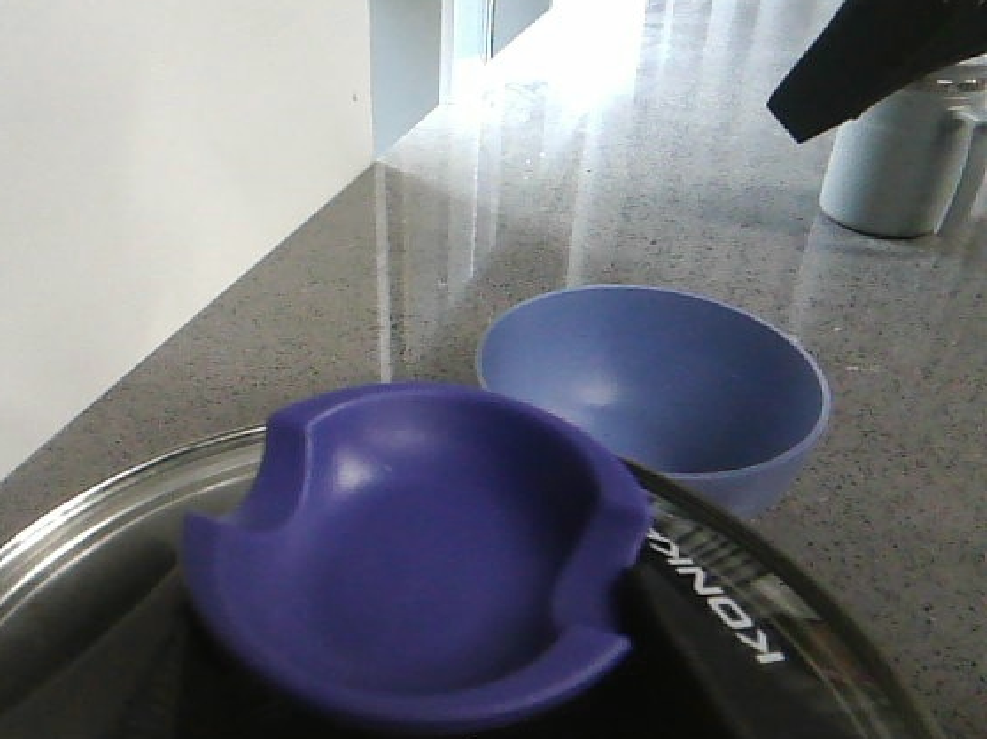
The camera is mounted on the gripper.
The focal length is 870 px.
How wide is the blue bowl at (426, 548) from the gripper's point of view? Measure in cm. 5.5 centimeters
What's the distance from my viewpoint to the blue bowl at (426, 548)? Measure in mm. 124 millimeters
